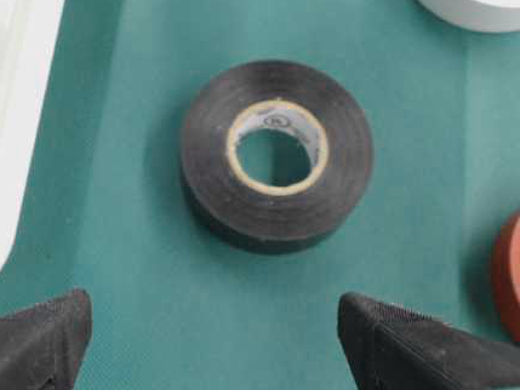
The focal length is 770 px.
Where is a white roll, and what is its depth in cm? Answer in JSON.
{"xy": [478, 11], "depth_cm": 30.1}
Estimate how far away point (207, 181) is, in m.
0.27
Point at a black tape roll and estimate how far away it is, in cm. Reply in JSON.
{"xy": [284, 96], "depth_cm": 28.2}
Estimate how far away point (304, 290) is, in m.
0.28
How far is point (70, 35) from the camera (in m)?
0.30
